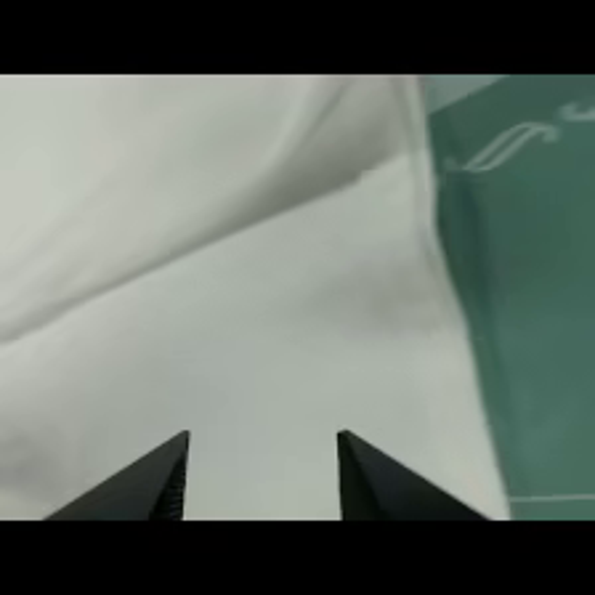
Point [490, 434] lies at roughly 22 centimeters from the camera.
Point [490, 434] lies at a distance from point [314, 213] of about 11 centimeters.
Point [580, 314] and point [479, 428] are 6 centimeters apart.
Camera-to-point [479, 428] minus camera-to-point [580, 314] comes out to 3 centimeters.
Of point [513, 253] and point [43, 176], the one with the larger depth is point [43, 176].
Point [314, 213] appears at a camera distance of 24 centimeters.
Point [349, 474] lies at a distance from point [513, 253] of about 9 centimeters.
